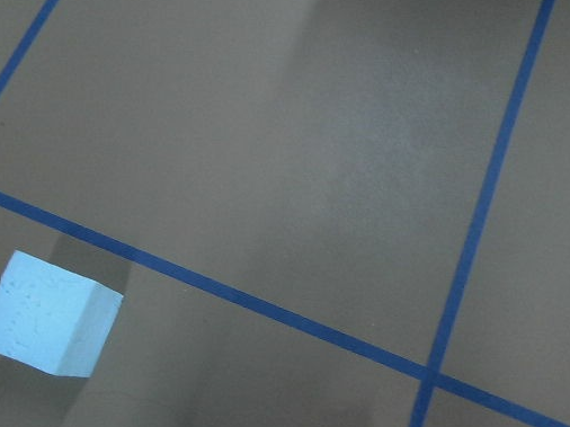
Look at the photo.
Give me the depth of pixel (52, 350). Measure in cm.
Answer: 30.8 cm.
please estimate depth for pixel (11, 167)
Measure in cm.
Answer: Depth: 40.9 cm.
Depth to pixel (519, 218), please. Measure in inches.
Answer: It's about 15.7 in away.
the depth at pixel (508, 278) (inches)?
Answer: Its depth is about 15.1 in.
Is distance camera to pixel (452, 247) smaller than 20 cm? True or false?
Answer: false
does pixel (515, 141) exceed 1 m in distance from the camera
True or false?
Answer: false
